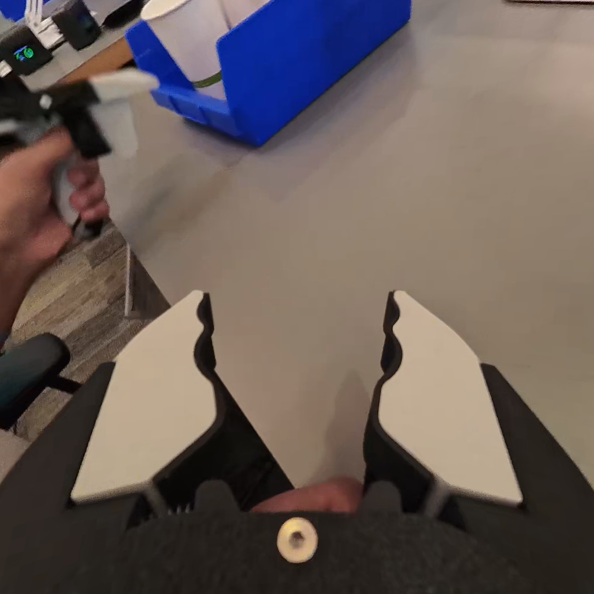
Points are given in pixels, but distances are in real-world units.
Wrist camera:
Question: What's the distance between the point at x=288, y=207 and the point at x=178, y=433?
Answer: Approximately 25.6 cm

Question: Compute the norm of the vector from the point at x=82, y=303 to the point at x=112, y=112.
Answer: Approximately 153.9 cm

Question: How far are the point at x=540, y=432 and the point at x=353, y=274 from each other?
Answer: Approximately 17.4 cm

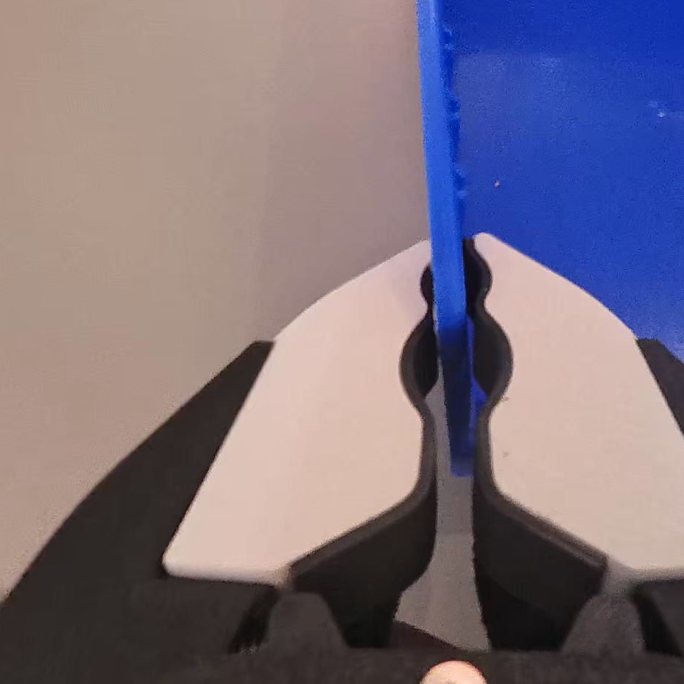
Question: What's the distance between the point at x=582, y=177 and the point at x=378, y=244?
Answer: Approximately 8.6 cm

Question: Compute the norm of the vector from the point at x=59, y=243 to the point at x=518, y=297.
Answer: Approximately 17.8 cm

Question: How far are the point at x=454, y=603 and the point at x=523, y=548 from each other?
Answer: Approximately 11.3 cm

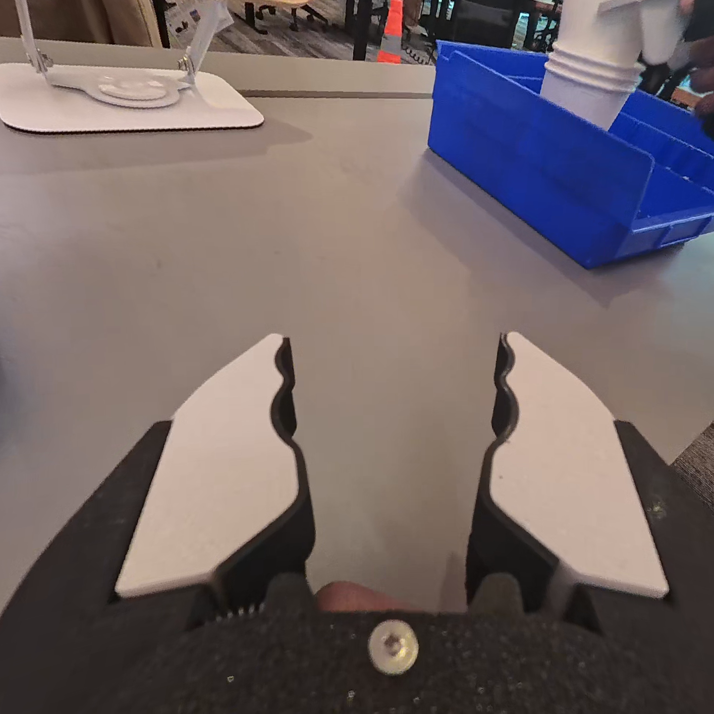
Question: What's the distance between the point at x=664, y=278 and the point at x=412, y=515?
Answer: Approximately 35.5 cm

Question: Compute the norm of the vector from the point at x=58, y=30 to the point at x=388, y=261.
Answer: Approximately 142.3 cm

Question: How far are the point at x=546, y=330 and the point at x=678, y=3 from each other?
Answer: Approximately 27.1 cm

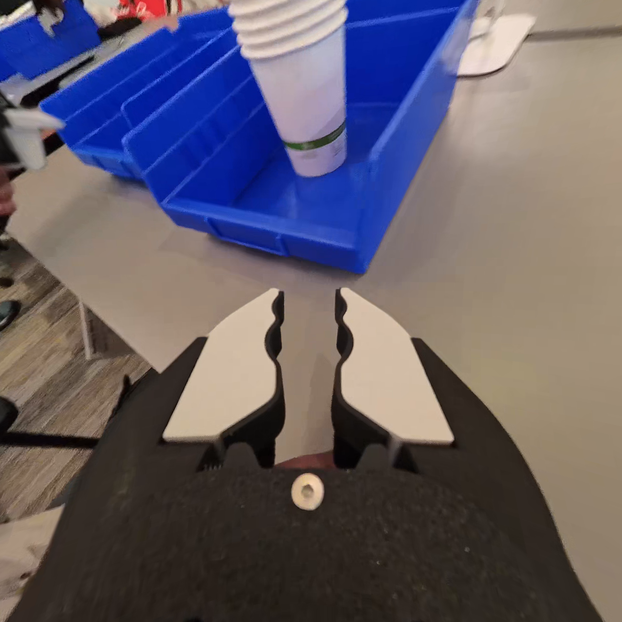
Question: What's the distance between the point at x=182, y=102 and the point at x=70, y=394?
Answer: Approximately 142.6 cm

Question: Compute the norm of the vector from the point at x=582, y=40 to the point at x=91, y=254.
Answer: Approximately 64.8 cm

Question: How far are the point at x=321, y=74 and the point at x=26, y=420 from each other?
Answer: Approximately 168.6 cm

